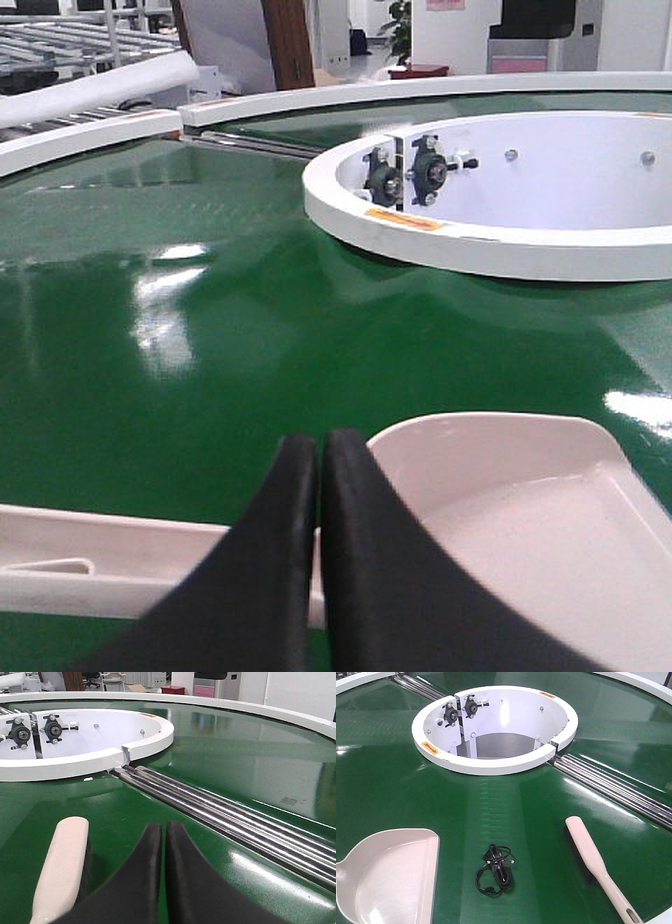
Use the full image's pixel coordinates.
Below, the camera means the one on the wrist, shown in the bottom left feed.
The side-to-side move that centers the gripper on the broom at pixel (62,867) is 92 mm left.
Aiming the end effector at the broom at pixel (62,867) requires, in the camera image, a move down.
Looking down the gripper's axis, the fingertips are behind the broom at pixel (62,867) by 124 mm.
